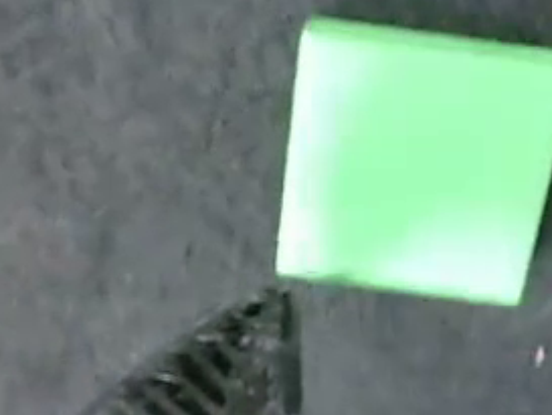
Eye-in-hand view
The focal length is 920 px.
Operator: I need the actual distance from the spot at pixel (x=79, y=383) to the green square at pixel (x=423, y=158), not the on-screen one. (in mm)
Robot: 74
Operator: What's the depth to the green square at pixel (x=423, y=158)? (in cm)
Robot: 11.9
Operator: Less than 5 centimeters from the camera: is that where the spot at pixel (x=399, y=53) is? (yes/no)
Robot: No
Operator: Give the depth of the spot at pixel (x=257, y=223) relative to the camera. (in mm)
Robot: 140
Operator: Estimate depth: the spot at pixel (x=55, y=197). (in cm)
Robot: 14.2
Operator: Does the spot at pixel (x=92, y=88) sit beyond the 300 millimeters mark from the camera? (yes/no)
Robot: No
